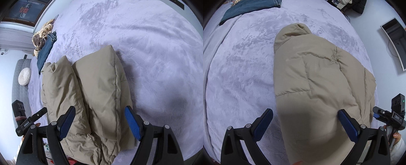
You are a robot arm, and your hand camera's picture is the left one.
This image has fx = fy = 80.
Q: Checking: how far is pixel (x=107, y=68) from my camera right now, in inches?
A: The camera is 5 inches from pixel (x=107, y=68).
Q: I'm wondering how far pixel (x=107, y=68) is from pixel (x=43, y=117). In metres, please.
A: That's roughly 0.75 metres.
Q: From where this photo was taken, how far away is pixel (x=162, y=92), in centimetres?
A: 12 centimetres or so.
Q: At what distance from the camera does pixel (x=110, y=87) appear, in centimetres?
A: The depth is 11 centimetres.
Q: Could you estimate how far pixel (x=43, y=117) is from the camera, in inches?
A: Looks like 21 inches.
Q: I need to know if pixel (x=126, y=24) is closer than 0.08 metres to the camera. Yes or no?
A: No
